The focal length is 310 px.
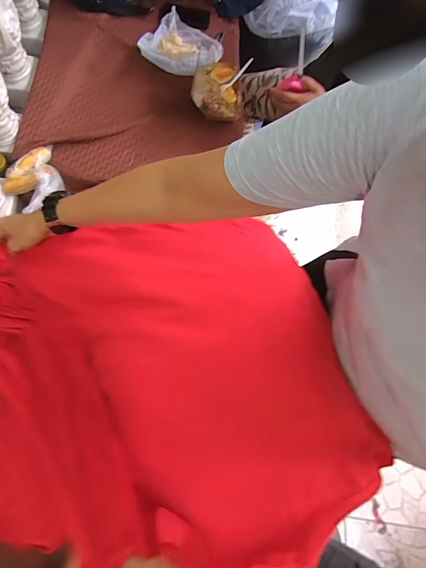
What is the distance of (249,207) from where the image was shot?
32.9cm

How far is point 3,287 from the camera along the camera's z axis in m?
0.458

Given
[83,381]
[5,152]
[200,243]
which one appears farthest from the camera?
[5,152]

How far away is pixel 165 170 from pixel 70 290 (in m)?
0.252

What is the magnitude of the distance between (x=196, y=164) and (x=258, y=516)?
0.441 m

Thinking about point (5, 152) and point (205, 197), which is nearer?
point (205, 197)

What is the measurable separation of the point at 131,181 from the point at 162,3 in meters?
0.889

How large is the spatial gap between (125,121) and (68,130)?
18.2 cm

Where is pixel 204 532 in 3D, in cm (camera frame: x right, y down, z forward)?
(-2.1, 28.9, 46.2)

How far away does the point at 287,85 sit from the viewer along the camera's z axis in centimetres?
65.6

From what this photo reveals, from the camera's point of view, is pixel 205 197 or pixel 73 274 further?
pixel 73 274

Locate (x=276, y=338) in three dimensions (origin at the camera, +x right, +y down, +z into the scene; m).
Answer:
(0.085, 0.069, 0.511)

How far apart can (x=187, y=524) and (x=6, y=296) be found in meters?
0.389

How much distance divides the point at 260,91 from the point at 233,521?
1.133 meters

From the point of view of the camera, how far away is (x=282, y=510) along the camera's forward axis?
18.91 inches

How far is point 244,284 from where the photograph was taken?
0.499 meters

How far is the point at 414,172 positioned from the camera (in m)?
0.211

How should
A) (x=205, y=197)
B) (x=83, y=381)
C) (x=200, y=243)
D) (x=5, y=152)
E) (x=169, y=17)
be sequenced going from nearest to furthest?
(x=205, y=197)
(x=83, y=381)
(x=200, y=243)
(x=5, y=152)
(x=169, y=17)

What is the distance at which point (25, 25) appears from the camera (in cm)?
70.0

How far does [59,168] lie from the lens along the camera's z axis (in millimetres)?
690

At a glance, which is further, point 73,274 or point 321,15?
point 321,15

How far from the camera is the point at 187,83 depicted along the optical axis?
0.818m

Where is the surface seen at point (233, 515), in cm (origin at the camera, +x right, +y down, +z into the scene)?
(1.5, 27.4, 47.3)
